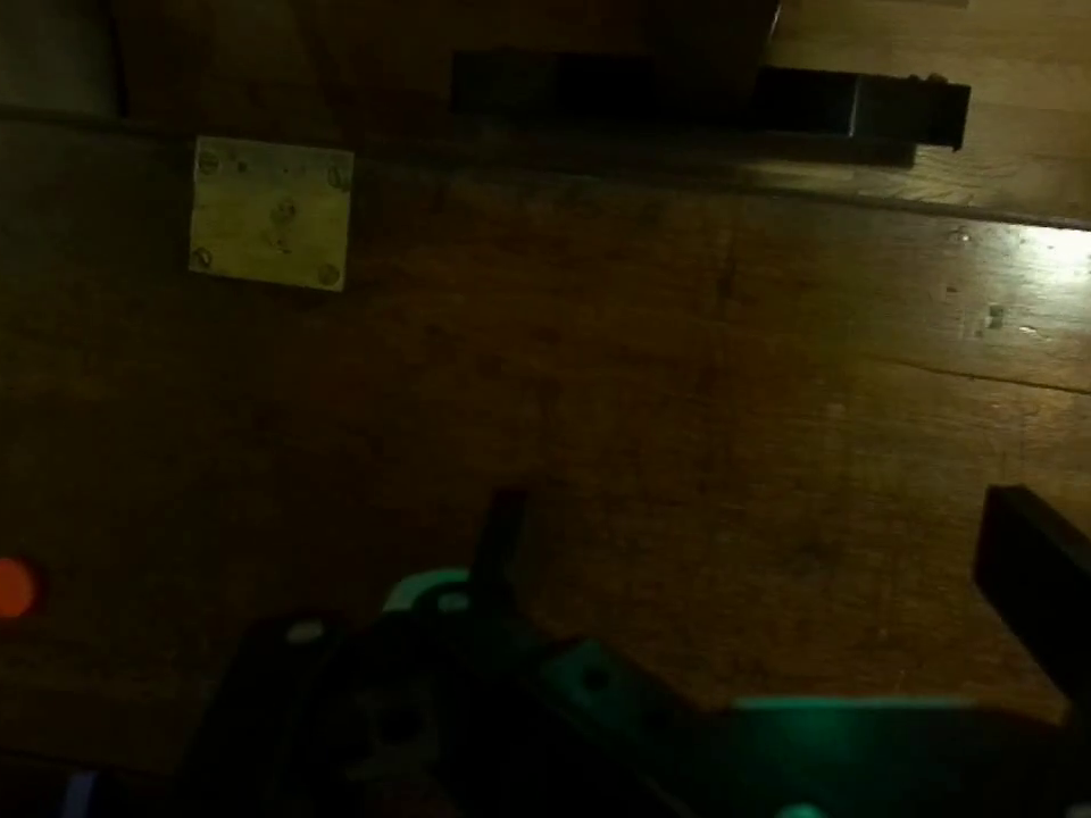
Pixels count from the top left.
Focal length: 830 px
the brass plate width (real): 3.1 inches.
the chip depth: 17.2 inches.
